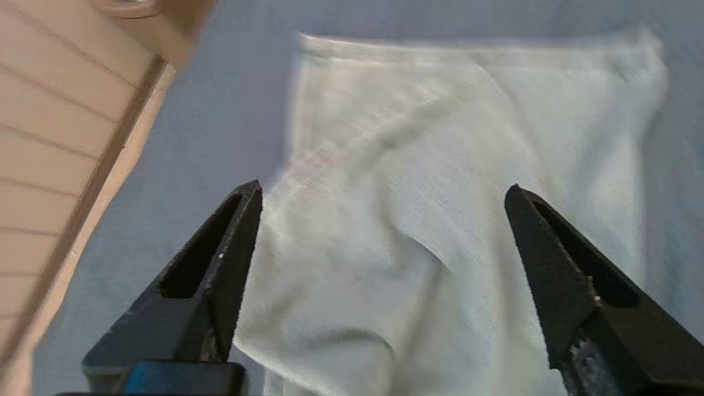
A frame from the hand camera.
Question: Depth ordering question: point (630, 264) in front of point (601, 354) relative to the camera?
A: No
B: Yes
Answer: A

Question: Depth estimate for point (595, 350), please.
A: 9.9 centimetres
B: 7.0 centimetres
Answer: B

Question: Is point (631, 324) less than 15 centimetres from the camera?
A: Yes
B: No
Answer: A

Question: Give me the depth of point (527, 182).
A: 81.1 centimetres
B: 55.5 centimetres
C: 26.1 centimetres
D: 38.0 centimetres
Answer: C

